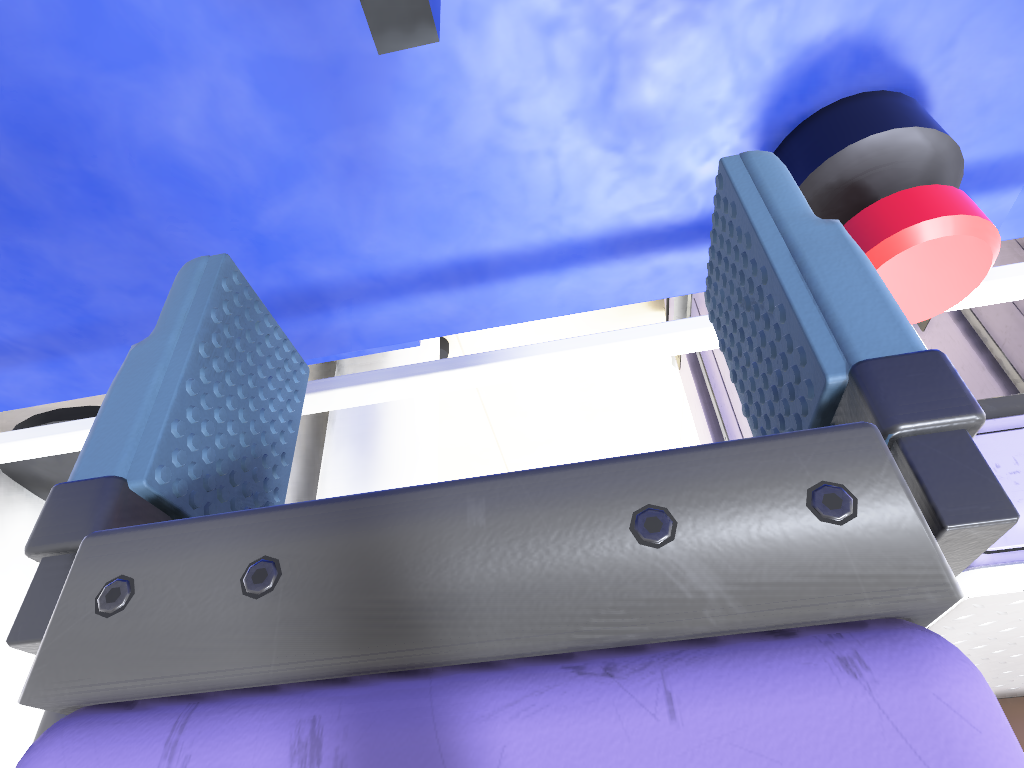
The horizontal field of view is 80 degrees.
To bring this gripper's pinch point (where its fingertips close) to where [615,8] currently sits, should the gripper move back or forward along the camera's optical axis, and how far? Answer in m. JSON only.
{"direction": "forward", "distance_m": 0.139}

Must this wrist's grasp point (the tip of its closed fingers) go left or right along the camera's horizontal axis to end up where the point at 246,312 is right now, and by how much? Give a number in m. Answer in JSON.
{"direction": "left", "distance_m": 0.048}

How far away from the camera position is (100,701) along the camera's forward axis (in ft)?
0.211

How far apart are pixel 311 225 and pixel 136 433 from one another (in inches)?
11.02

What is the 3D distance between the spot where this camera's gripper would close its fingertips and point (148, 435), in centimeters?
6.9

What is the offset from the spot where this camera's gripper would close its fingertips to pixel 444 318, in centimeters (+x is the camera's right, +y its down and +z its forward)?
(-4.0, -2.2, 28.5)

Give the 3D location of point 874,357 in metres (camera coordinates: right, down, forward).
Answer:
(0.046, -0.003, 0.077)

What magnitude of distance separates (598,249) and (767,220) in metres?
0.284

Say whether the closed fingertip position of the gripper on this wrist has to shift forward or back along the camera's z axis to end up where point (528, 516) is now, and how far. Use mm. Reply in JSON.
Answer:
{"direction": "back", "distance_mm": 64}

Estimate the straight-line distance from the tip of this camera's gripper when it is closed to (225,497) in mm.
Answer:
65

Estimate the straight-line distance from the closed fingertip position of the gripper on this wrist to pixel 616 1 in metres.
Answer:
0.206

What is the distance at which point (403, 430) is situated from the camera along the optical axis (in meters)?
1.216

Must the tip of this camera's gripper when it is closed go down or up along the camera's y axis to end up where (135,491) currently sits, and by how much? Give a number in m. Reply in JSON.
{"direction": "down", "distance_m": 0.038}

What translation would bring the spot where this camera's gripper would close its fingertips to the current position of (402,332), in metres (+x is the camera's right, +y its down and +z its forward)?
(-0.070, -0.013, 0.293)

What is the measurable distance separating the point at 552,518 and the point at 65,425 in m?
0.433

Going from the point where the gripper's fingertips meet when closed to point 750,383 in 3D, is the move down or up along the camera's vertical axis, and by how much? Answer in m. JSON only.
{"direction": "down", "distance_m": 0.022}

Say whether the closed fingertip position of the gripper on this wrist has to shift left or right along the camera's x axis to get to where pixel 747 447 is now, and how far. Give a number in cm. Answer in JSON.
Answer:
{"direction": "right", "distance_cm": 3.2}

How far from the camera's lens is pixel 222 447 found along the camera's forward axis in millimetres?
107

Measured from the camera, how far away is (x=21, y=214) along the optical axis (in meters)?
0.331

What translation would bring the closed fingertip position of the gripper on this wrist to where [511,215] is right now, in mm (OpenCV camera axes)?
(6, -75, 222)
